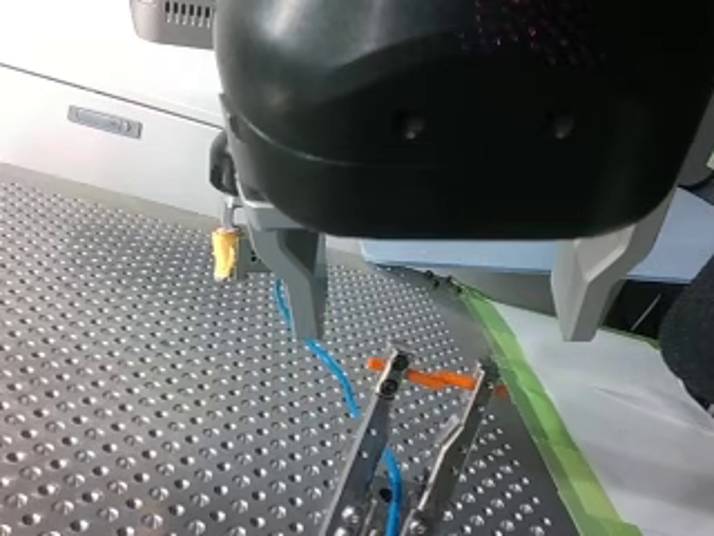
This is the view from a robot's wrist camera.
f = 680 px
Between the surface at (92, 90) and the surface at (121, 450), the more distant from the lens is the surface at (92, 90).
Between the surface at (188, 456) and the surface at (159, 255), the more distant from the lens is the surface at (159, 255).
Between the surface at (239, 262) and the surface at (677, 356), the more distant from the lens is the surface at (677, 356).
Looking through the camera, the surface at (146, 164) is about 48 inches away.
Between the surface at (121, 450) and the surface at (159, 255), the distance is 12 inches.
